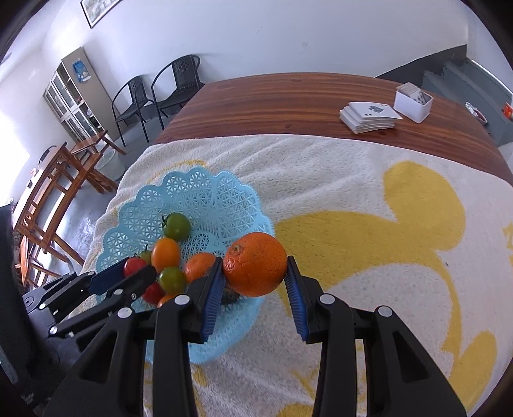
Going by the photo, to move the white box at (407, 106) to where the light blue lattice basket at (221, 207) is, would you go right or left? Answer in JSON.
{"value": "left"}
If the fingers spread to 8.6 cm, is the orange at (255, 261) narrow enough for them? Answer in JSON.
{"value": true}
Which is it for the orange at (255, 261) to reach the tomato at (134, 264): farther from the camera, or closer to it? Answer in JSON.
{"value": "farther"}
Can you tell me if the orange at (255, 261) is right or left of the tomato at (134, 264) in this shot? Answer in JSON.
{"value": "right"}
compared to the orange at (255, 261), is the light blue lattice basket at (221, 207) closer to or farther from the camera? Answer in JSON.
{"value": "farther"}
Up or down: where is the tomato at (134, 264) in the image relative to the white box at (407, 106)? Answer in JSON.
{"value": "down"}
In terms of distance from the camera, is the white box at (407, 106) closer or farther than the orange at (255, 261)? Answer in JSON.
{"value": "farther"}
